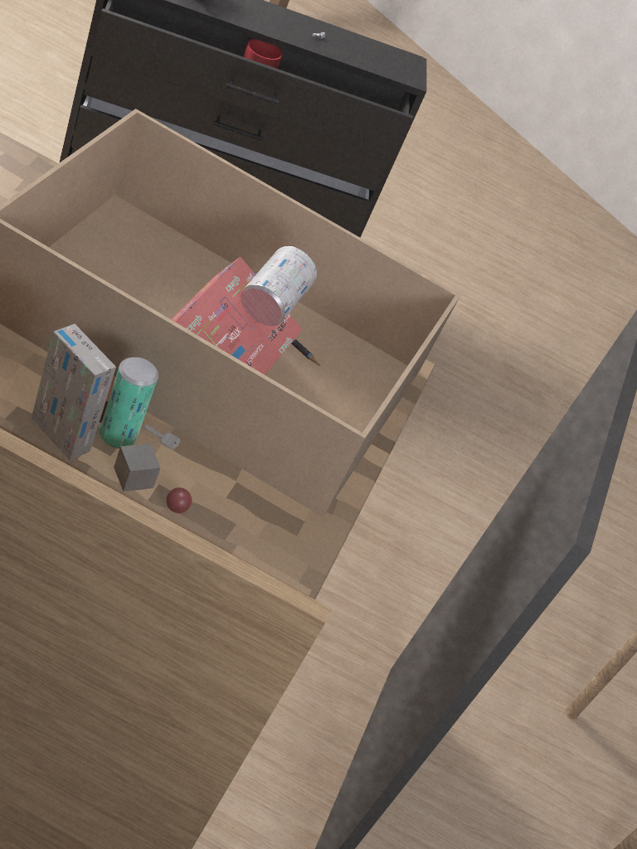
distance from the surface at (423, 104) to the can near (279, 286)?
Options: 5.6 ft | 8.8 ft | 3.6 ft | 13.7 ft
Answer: 8.8 ft
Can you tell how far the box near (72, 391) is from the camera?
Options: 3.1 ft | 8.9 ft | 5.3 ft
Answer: 5.3 ft
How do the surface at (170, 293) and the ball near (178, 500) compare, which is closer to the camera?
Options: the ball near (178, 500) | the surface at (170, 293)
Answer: the ball near (178, 500)
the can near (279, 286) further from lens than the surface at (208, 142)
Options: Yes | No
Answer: No
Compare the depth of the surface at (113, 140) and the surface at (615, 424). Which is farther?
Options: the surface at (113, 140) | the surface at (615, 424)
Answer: the surface at (113, 140)
